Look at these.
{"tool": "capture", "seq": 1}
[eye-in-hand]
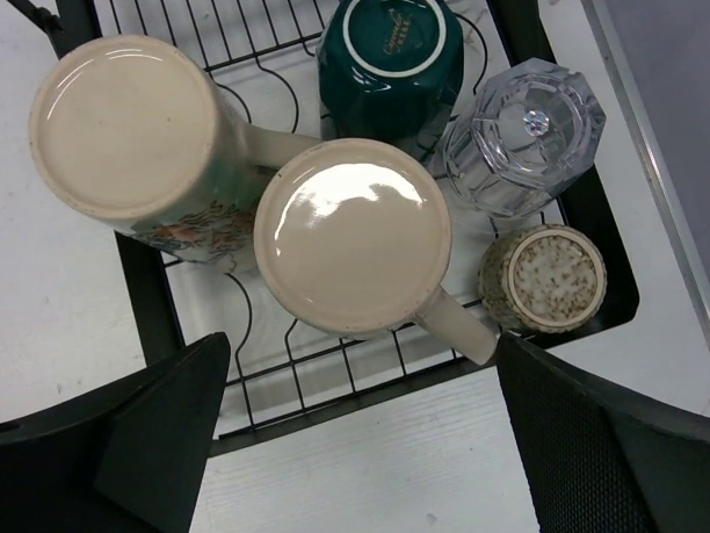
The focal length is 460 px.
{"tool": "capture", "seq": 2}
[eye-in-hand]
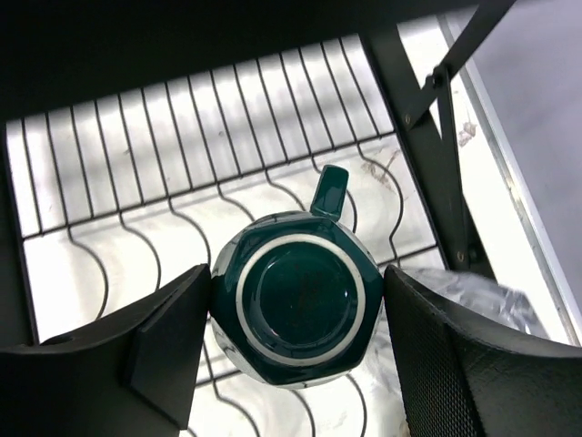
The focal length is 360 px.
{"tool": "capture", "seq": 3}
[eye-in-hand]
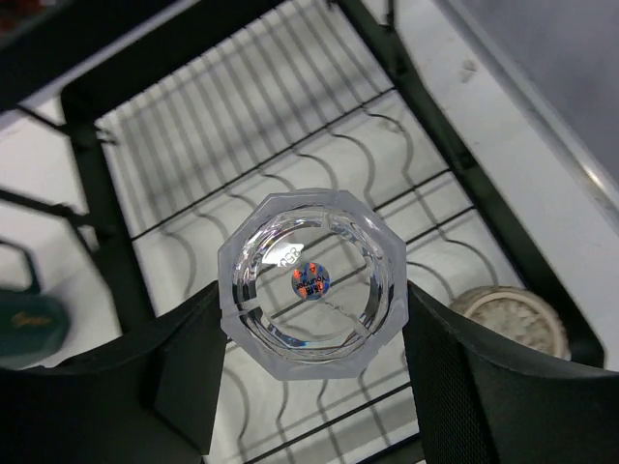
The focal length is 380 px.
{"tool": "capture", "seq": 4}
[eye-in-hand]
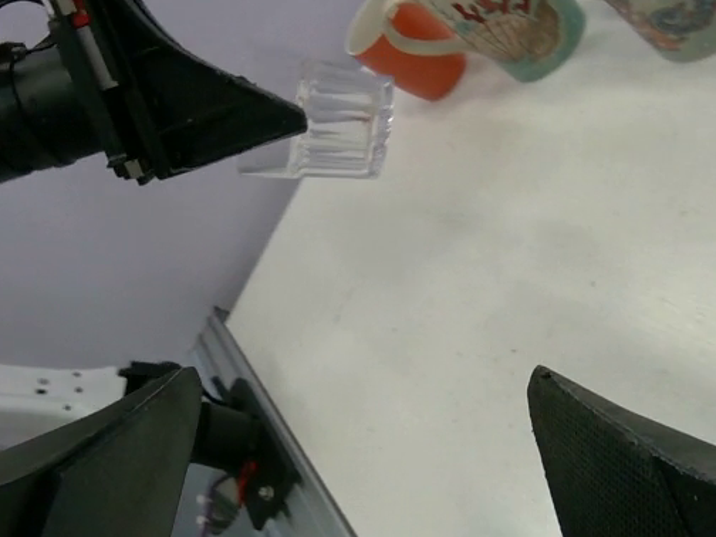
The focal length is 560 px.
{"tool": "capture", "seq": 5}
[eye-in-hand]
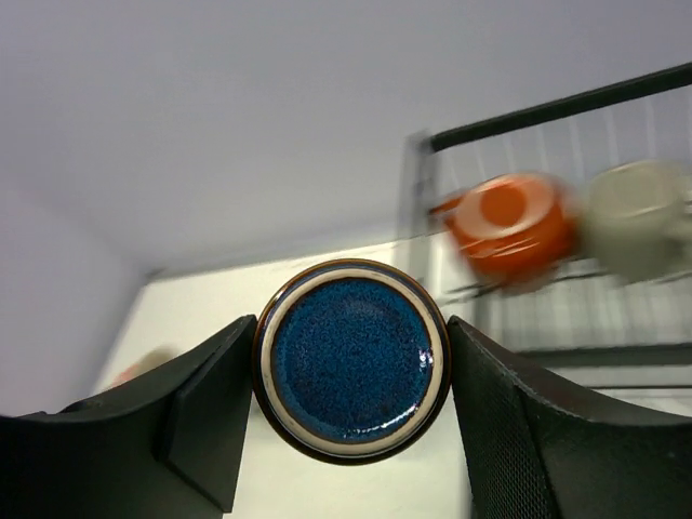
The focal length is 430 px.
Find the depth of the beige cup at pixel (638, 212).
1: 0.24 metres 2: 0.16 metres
1
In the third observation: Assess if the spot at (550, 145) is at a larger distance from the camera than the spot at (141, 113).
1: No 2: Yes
1
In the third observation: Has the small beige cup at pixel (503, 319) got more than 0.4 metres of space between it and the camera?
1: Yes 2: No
2
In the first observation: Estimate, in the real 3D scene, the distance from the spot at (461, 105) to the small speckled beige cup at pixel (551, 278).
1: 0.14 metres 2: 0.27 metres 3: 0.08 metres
1
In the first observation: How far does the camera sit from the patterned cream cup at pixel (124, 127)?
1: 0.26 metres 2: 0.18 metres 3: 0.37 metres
2
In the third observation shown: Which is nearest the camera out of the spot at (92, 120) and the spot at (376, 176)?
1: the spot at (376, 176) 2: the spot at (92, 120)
1
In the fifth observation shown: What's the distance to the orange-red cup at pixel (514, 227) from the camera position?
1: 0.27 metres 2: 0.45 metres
1
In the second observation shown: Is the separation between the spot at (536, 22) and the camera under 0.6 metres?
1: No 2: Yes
2
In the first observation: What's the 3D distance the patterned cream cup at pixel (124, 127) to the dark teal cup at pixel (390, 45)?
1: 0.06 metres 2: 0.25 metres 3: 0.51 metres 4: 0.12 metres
4
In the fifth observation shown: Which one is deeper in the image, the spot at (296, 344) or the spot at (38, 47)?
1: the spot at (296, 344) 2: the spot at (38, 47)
2
